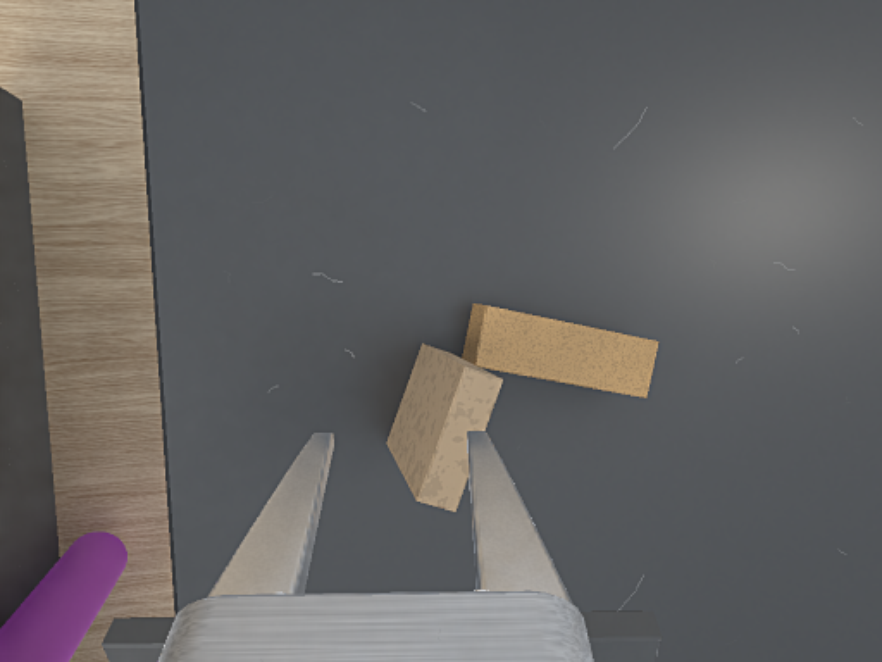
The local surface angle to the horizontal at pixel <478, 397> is 0 deg.
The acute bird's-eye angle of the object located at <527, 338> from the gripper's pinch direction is 12 deg.
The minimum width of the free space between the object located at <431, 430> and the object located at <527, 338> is 0.5 cm.
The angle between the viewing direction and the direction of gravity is 14 deg.
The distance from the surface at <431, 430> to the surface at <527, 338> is 7.3 cm.
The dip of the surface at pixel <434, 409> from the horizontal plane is 90 deg.
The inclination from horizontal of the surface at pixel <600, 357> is 0 deg.
